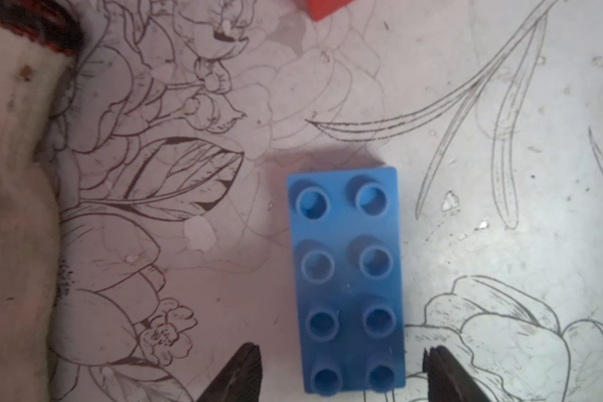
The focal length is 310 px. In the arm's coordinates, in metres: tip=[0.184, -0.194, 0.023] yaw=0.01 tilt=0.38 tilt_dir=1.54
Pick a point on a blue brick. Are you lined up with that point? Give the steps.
Blue brick: at (346, 280)
Spot straight below the gripper: (346, 362)
Offset right in the picture ≈ 0.000 m
Offset up in the picture ≈ 0.026 m
Picture right, in the arm's axes = (cos(yaw), sin(yaw)) = (cos(0.01), sin(0.01)) = (1.000, 0.010)
Picture up, in the arm's axes = (-sin(yaw), cos(yaw)) = (-0.010, 1.000)
Move = offset right × picture right + offset up × picture up = 0.000 × (1.000, 0.010) + 0.026 × (-0.010, 1.000) = (0.000, 0.026) m
Goal = tip + move = (0.184, -0.194) + (0.000, 0.026) = (0.184, -0.168) m
Length of the move = √(0.000² + 0.026²) = 0.026 m
Lined up (within 0.02 m)? 0.026 ≥ 0.02, so no
